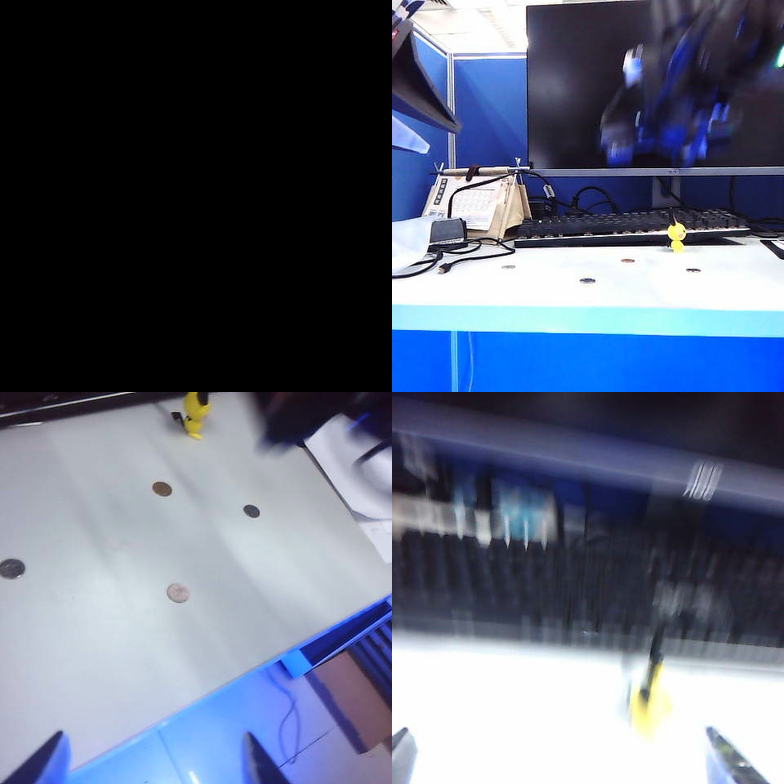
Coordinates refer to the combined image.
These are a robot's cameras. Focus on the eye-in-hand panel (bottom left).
> the move, not forward, that aims the claw at the doll near (195, 412) in mm? Digits only. Positive means right and up.
+12, +51
> What's the spacing between the jaw tips and the coin near (160, 489) in mm? Digits only.
320
> What's the distance to the doll near (195, 412) from the camera position in mm? Digits only.
420
